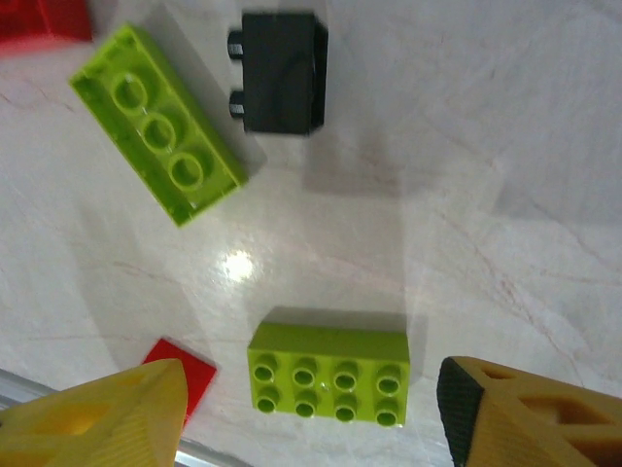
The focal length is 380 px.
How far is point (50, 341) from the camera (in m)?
0.195
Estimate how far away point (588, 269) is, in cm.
13.6
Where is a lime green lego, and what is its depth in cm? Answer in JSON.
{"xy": [128, 85], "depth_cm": 13.2}
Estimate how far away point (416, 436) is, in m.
0.176
